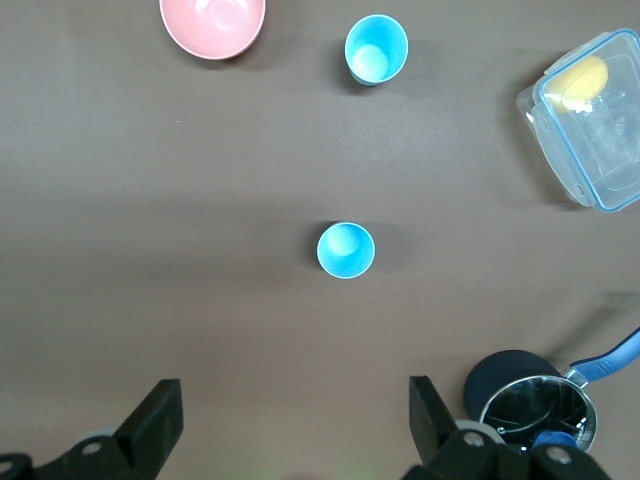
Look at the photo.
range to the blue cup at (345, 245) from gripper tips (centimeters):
44
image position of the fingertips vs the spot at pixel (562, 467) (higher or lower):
higher
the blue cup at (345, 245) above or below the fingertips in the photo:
above
